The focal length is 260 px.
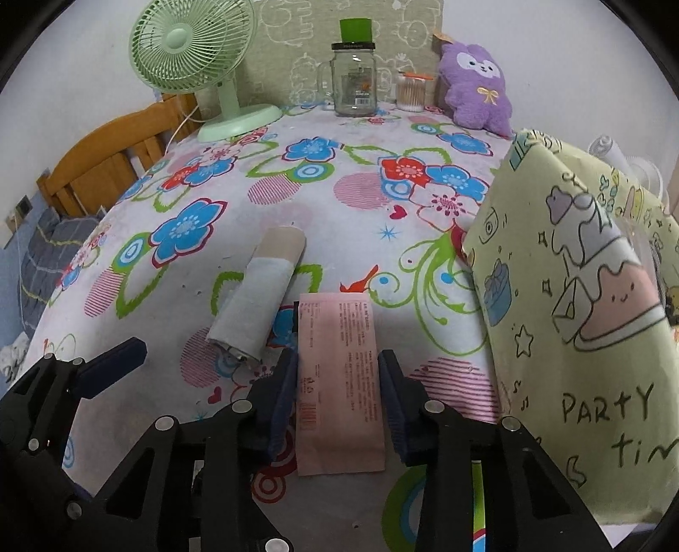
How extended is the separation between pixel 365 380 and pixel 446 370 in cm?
4.4

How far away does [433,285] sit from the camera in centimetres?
15.3

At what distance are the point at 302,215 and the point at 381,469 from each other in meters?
0.182

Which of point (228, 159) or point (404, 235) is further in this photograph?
point (228, 159)

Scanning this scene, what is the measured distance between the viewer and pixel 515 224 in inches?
3.57

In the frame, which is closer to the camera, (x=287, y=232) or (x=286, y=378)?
(x=286, y=378)

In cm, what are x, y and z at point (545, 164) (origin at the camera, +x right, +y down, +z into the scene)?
(7.6, -4.6, 6.5)

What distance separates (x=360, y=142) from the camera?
293 millimetres

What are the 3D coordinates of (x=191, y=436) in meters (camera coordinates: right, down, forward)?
(-0.045, 0.045, 0.063)

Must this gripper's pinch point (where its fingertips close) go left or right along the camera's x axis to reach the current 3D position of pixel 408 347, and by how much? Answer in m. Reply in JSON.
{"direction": "right", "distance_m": 0.036}

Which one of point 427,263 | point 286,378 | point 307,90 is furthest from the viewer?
point 307,90

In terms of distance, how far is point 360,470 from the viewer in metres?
0.095

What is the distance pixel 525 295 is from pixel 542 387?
37 mm

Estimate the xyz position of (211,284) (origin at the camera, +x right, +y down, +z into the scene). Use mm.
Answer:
(-87, -5, 166)

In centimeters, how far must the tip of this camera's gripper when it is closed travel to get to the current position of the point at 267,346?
4.0

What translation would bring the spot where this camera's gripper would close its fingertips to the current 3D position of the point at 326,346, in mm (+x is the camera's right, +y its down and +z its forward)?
(-6, -10, -8)

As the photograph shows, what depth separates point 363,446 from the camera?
3.90 inches

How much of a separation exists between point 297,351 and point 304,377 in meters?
0.014

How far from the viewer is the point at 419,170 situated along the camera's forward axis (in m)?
0.241

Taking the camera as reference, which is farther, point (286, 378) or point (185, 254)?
point (185, 254)

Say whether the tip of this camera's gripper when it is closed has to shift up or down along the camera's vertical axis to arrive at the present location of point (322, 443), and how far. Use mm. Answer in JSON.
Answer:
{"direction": "down", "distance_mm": 30}

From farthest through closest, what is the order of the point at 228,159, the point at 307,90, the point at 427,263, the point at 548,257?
the point at 307,90 > the point at 228,159 > the point at 427,263 > the point at 548,257

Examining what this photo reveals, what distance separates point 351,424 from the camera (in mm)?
103

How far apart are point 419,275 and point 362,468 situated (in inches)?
4.52

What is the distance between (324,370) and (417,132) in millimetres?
355

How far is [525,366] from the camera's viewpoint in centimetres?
8.2

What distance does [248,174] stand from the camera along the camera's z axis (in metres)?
0.259
